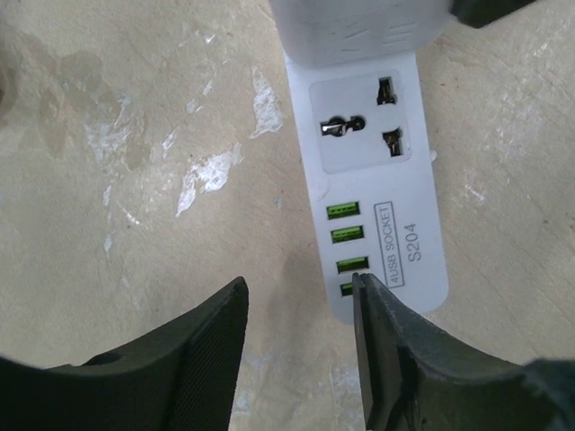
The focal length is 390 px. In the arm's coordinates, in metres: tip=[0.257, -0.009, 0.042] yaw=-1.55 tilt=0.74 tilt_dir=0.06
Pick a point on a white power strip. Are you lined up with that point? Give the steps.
White power strip: at (371, 206)
Where the gripper would land if lowered straight down: (311, 263)
Gap right in the image ≈ 0.025 m
Gap up in the image ≈ 0.028 m
Image right, in the arm's axes = (cos(yaw), sin(yaw)) = (cos(-1.55), sin(-1.55)) = (0.021, -1.000)
Image up, in the arm's axes = (-sin(yaw), cos(yaw)) = (1.000, 0.021)
Move = gap right × image right + gap up × image up = 0.025 × (0.021, -1.000) + 0.028 × (1.000, 0.021) = (0.029, -0.024) m
Goal = tip + move = (0.257, -0.009) + (0.029, -0.024) = (0.286, -0.033) m
Distance to move = √(0.029² + (-0.024)²) = 0.038 m
Lined up (within 0.02 m)? 0.038 ≥ 0.02, so no
